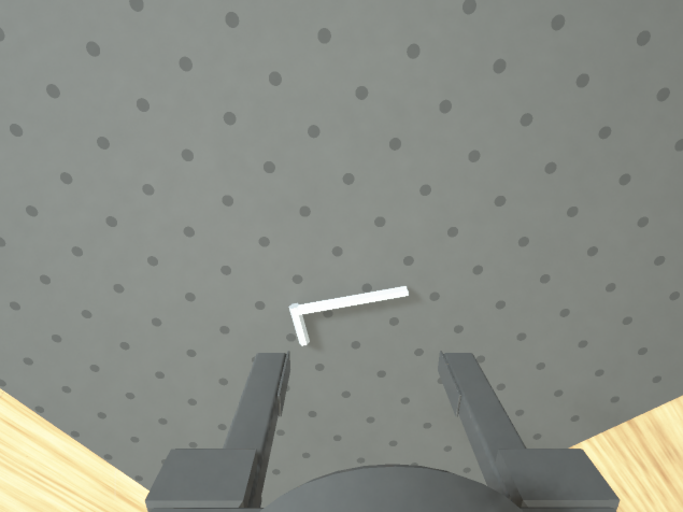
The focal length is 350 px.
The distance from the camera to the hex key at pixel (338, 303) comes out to 18.9 cm.
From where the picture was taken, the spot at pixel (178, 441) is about 23.4 cm away.
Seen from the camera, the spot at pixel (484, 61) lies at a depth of 15.0 cm.
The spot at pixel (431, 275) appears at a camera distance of 18.9 cm.
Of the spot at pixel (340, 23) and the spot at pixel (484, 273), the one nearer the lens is the spot at pixel (340, 23).
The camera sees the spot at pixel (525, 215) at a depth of 17.7 cm.
